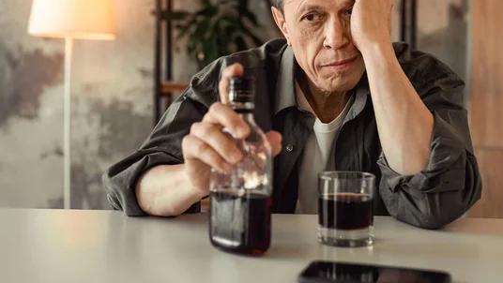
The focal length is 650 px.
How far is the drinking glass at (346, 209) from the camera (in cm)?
97.4
